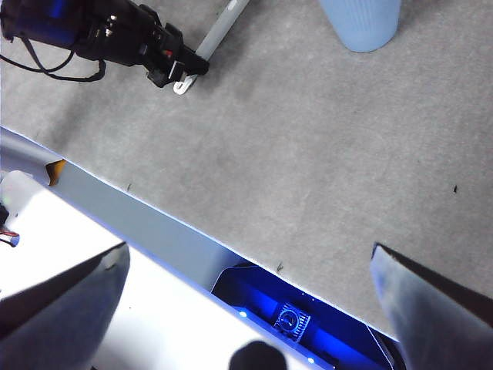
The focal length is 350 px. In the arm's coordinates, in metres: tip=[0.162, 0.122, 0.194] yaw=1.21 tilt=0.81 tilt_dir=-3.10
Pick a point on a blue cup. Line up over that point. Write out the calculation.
Blue cup: at (363, 23)
Where the gripper would land: (334, 287)
Gap right in the picture ≈ 0.050 m
Gap up in the picture ≈ 0.206 m
Picture right, in the arm's axes = (cos(yaw), sin(yaw)) = (cos(1.21), sin(1.21)) = (0.353, 0.936)
Picture up, in the arm's axes = (-sin(yaw), cos(yaw)) = (-0.936, 0.353)
Move = gap right · picture right + gap up · picture up = 0.050 · (0.353, 0.936) + 0.206 · (-0.936, 0.353) = (-0.175, 0.120) m
Goal = tip + move = (0.162, 0.122) + (-0.175, 0.120) = (-0.013, 0.242) m
Distance to move = √((-0.175)² + 0.120²) = 0.212 m
Lined up already (within 0.02 m)? 0.212 ≥ 0.02, so no
